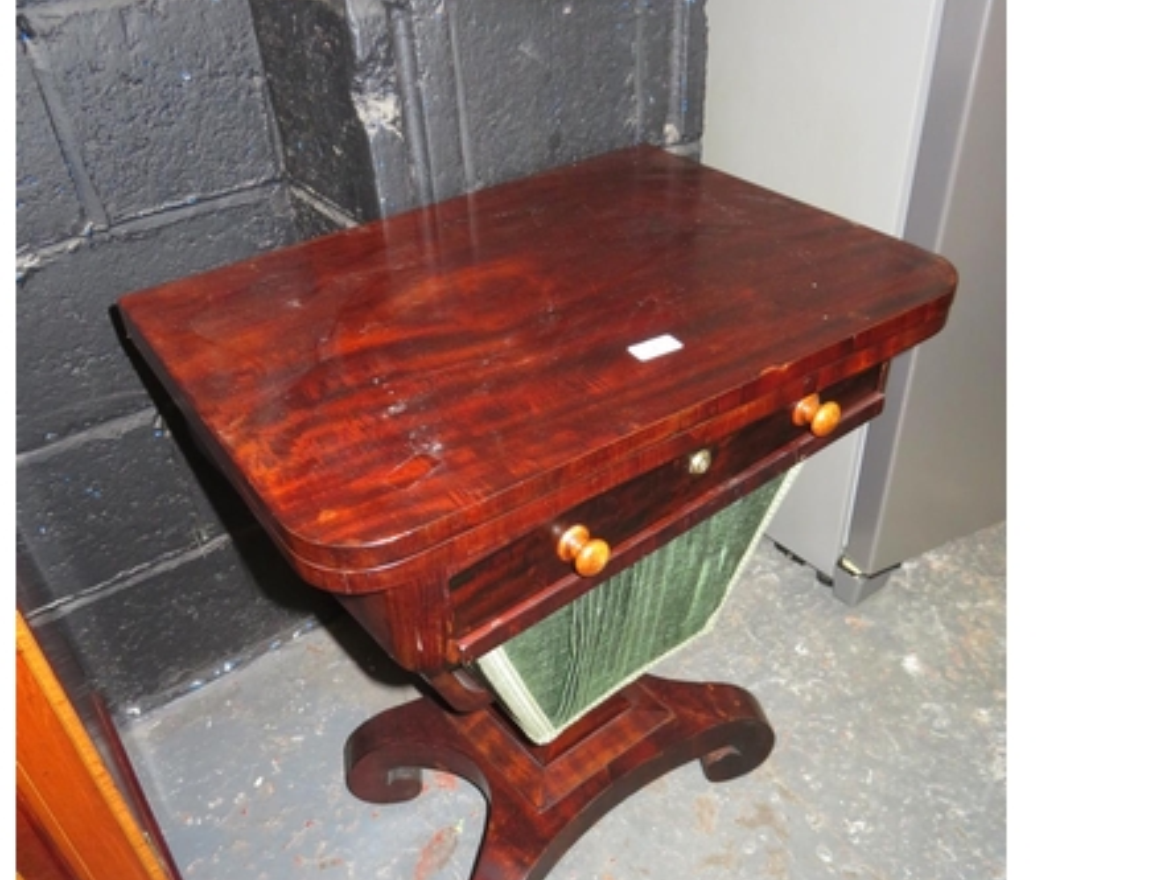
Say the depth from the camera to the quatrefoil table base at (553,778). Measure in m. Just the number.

1.46

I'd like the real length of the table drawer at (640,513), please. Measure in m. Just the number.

0.42

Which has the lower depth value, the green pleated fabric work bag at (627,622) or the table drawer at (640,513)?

table drawer

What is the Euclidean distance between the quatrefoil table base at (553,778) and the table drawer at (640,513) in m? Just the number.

0.54

